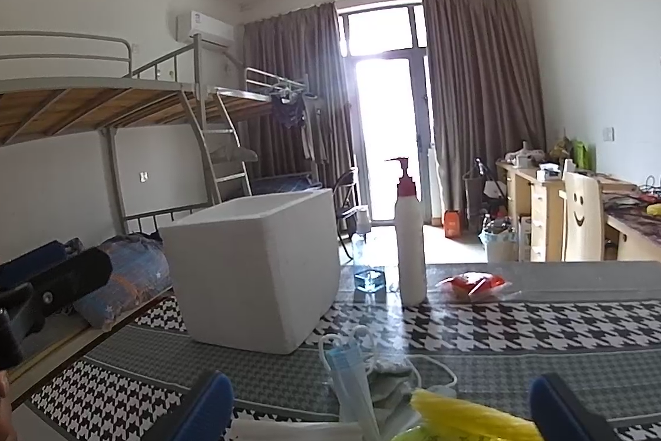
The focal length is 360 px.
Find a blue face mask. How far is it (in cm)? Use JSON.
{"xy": [350, 376], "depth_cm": 23.8}
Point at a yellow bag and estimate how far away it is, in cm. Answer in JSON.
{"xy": [473, 414], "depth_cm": 20.7}
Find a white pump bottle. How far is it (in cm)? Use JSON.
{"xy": [409, 247], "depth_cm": 47.7}
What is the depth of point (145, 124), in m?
2.35
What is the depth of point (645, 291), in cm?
45.2
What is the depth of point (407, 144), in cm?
394.1
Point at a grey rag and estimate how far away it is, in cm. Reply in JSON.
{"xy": [393, 386], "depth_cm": 30.6}
